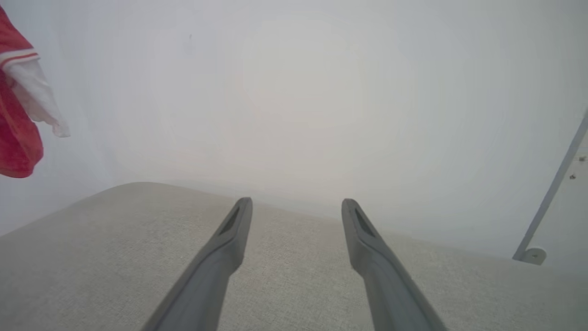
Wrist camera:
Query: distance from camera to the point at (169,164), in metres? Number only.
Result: 0.708
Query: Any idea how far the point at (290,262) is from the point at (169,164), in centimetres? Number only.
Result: 56.7
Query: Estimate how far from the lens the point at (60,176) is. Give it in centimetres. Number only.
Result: 79.5
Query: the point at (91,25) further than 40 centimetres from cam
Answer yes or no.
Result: yes
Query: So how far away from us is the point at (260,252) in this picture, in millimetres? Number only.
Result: 330
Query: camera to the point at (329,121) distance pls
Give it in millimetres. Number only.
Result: 484
